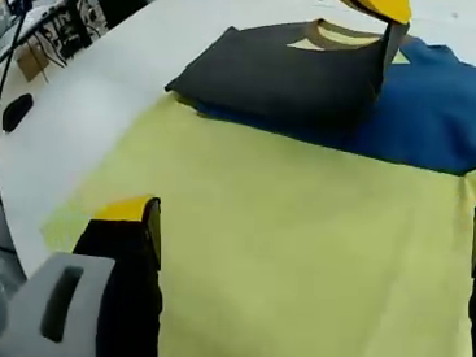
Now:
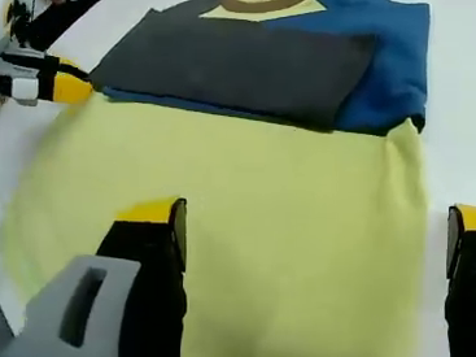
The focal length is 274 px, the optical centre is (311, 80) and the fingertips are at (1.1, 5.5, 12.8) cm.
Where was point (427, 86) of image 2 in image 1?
out of view
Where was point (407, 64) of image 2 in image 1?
out of view
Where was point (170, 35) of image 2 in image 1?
[256, 58]
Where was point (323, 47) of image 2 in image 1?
[406, 95]
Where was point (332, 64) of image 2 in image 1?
[412, 110]
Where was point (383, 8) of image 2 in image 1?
[455, 68]
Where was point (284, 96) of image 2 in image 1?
[363, 134]
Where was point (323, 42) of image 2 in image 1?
[407, 90]
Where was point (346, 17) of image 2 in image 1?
[427, 73]
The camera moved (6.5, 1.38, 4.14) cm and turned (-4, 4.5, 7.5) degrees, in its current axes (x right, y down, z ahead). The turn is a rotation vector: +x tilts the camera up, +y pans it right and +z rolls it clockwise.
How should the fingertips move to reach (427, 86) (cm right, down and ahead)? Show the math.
Match in image 1: out of view, so can't triangulate
Depth ~ 16.3 cm
Right of the camera ~ 7.3 cm
Down from the camera ~ 0.3 cm
From the fingertips = (right, down, depth) - fingertips = (7.3, 0.3, 16.3) - (1.1, 5.5, 12.8) = (6.2, -5.2, 3.5) cm
Between the fingers? no
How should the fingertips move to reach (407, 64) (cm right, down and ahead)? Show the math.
Match in image 1: out of view, so can't triangulate
Depth ~ 17.7 cm
Right of the camera ~ 6.5 cm
Down from the camera ~ -1.1 cm
From the fingertips = (right, down, depth) - fingertips = (6.5, -1.1, 17.7) - (1.1, 5.5, 12.8) = (5.4, -6.6, 4.9) cm
Between the fingers? no
